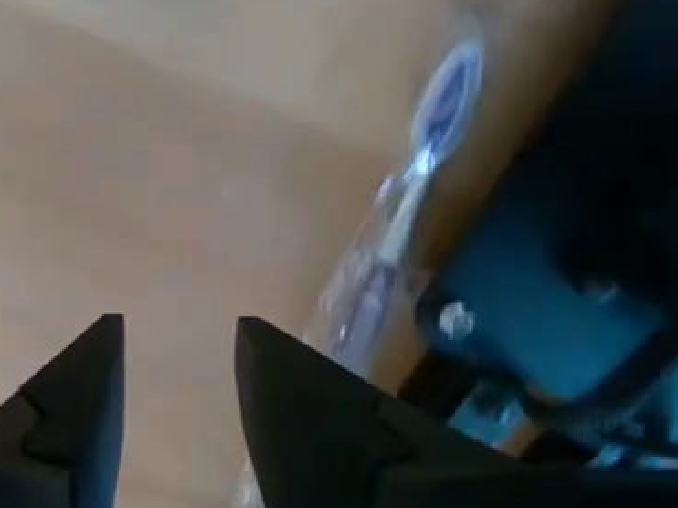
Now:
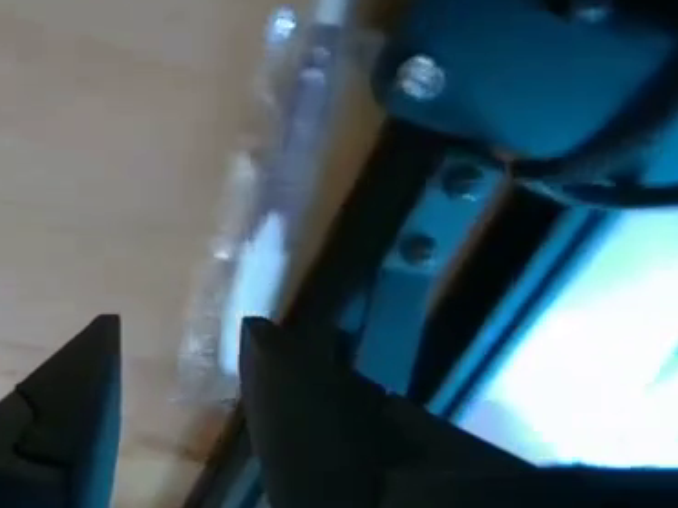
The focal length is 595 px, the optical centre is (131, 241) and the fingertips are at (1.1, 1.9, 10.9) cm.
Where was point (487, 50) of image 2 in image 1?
[513, 307]
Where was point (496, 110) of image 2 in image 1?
[521, 354]
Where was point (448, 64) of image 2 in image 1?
[477, 313]
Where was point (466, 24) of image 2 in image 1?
[496, 286]
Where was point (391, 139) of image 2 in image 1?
[432, 361]
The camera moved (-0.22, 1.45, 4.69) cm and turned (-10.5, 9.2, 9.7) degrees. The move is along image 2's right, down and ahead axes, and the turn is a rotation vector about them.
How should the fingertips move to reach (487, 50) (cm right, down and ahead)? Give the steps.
In image 1: (513, 307)
Lens distortion: small
Corrected for the turn = (513, 307) rotated by (10.5, -9.2, -9.7) degrees = (388, 144)
Parallax in x = 388 - 487 = -99 px
Pixels from centre = 388 - 131 = 257 px
Depth = (focal length * move right - pixels from centre * move ahead) / parallax = (595 * (-0.22) - 257 * 4.69) / (-99) = (-130.9 - 1205.33) / (-99) = -1336.23 / (-99) = 13.5 cm
Right of the camera = (x - centre x) * depth / focal length = (487 - 131) * 13.5 / 595 = 8.1 cm
Down from the camera = (y - centre y) * depth / focal length = (50 - 241) * 13.5 / 595 = -4.3 cm
Offset = (right, down, depth) - fingertips = (8.1, -4.3, 13.5) - (1.1, 1.9, 10.9) = (7.0, -6.2, 2.6) cm
If I closed now, would that point be between the fingertips? no
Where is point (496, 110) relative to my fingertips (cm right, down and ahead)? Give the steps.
In image 1: (521, 354)
Lens distortion: small
Corrected for the turn = (521, 354) rotated by (10.5, -9.2, -9.7) degrees = (397, 186)
Parallax in x = 397 - 496 = -99 px
Pixels from centre = 397 - 131 = 266 px
Depth = (focal length * move right - pixels from centre * move ahead) / parallax = (595 * (-0.22) - 266 * 4.69) / (-99) = (-130.9 - 1247.54) / (-99) = -1378.44 / (-99) = 13.9 cm
Right of the camera = (x - centre x) * depth / focal length = (496 - 131) * 13.9 / 595 = 8.5 cm
Down from the camera = (y - centre y) * depth / focal length = (110 - 241) * 13.9 / 595 = -3.1 cm
Offset = (right, down, depth) - fingertips = (8.5, -3.1, 13.9) - (1.1, 1.9, 10.9) = (7.4, -5.0, 3.0) cm
If I closed now, would that point be between the fingertips? no
